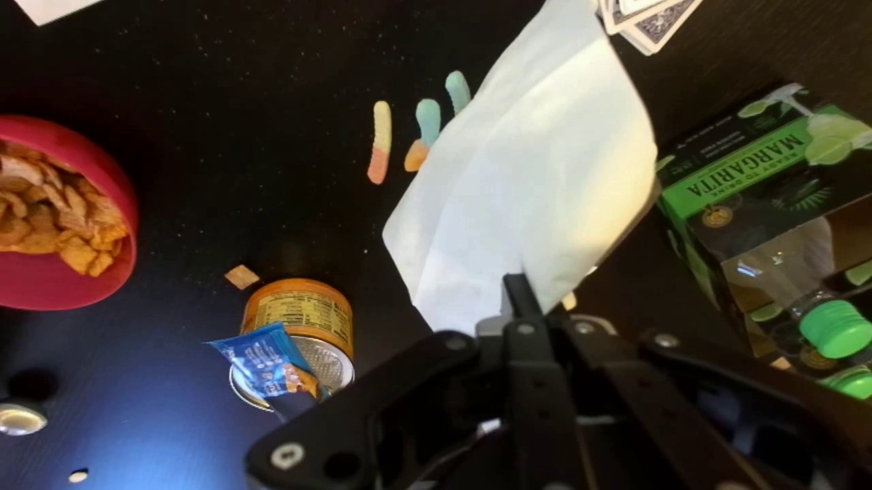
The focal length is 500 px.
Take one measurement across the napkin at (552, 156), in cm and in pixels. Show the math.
Real span ≈ 11.5 cm
Edges: (426, 320), (622, 67)
Span in the image = sqrt((622 - 426)^2 + (320 - 67)^2) = 320 px
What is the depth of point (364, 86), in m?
0.299
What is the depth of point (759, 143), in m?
0.312
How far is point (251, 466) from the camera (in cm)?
8.1
